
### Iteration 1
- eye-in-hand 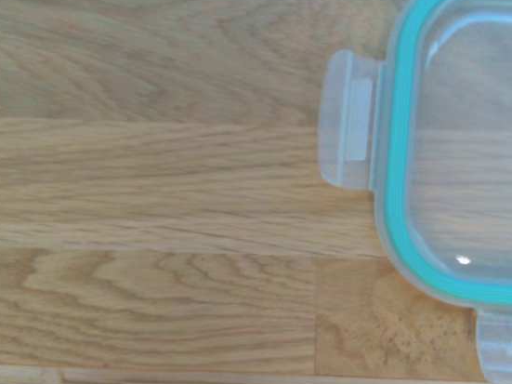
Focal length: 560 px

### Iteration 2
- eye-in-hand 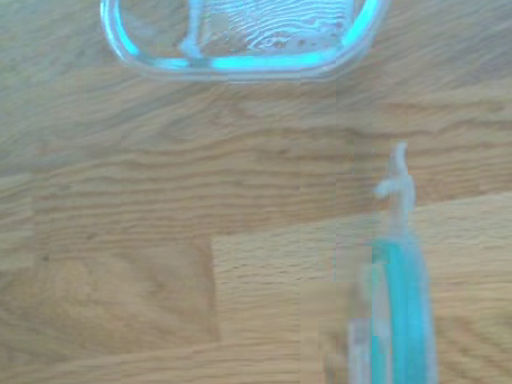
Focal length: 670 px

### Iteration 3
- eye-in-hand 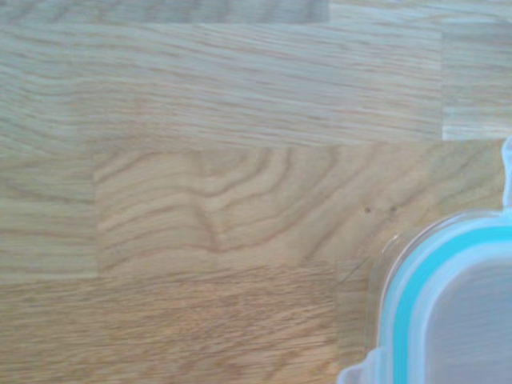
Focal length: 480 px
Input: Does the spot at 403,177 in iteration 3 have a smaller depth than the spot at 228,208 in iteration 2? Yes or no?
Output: Yes
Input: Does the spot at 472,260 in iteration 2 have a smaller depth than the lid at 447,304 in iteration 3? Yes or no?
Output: No
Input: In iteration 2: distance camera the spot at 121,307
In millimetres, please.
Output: Approx. 344 mm
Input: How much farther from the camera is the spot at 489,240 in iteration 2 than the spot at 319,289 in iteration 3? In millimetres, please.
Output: 80 mm
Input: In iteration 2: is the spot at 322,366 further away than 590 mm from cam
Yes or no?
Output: No
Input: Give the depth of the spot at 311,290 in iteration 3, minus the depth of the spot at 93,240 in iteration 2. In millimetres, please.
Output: -143 mm
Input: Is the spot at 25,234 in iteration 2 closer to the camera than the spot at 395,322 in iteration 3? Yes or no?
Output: No
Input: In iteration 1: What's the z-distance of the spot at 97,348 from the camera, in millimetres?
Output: Approx. 214 mm
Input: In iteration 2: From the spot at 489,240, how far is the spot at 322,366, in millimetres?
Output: Approx. 94 mm
